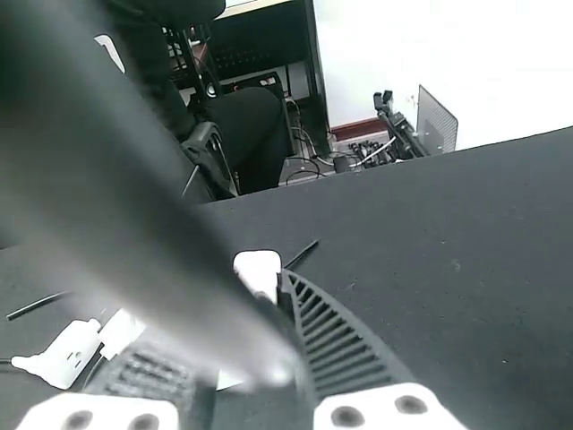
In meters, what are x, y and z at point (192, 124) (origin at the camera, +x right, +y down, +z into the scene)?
(-0.139, -0.132, 0.639)

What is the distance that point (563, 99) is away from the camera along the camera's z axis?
45.4cm

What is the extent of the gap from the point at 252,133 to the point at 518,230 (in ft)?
1.720

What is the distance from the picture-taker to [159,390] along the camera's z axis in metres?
0.080

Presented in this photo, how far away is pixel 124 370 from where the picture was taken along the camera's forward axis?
0.274ft

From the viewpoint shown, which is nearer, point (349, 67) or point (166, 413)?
point (166, 413)

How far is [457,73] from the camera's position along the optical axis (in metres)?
0.623

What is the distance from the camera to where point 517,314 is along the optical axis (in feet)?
0.829

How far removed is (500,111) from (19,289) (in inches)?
24.34

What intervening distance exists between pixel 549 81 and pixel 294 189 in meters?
0.331

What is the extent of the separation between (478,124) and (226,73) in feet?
1.805

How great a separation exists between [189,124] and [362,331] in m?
0.581

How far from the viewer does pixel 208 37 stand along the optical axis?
861 mm

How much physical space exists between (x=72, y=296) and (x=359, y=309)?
272mm

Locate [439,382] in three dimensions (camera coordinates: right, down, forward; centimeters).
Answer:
(9.2, 10.1, 23.8)

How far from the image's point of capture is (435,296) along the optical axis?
0.275 metres

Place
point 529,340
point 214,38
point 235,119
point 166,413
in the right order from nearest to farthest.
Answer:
point 166,413, point 529,340, point 235,119, point 214,38

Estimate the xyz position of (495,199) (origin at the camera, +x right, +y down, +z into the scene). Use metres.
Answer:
(0.168, -0.008, 0.321)

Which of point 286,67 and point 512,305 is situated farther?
point 286,67

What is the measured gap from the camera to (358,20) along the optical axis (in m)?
0.806

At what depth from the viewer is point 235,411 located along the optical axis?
0.266m

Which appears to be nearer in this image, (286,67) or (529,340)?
(529,340)

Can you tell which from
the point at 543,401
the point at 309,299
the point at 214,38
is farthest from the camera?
the point at 214,38
